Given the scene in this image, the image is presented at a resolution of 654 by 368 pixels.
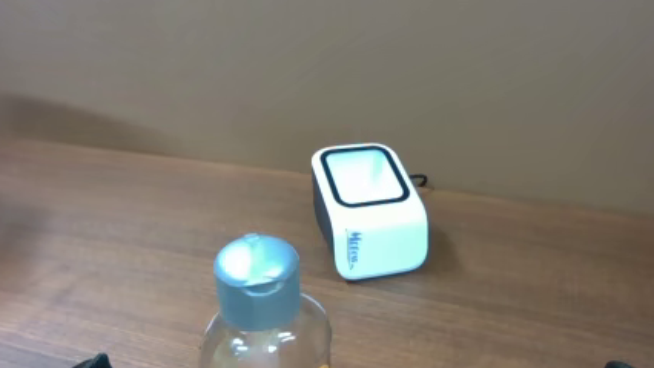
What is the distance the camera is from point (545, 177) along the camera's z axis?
582 millimetres

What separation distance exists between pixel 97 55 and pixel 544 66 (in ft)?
1.943

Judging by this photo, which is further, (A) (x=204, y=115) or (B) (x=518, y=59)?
(A) (x=204, y=115)

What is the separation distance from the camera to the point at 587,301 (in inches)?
16.24

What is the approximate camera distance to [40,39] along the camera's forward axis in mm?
744

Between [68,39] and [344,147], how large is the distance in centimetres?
47.3

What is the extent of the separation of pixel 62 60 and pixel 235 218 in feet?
1.311

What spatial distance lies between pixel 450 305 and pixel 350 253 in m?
0.096

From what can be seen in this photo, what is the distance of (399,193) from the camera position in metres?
0.464

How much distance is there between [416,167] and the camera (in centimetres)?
63.3

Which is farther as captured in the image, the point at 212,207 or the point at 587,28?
the point at 212,207

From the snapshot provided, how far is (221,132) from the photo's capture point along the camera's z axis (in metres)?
0.709

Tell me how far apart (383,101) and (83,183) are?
40.3cm

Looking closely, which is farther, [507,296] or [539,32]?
[539,32]

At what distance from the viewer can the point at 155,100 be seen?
72.2 cm

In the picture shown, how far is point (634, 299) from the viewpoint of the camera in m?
0.413

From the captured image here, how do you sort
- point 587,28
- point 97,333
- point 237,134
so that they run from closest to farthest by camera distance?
point 97,333
point 587,28
point 237,134

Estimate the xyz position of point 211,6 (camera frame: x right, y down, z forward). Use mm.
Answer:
(-143, -220, 636)

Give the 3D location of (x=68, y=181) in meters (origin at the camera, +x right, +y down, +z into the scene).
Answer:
(-0.339, -0.003, 0.674)

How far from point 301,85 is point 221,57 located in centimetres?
11.3

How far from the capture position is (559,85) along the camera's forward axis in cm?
53.5

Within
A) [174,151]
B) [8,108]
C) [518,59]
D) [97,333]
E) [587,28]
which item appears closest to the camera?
[97,333]

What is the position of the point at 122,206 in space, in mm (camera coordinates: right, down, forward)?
(-241, 27, 602)
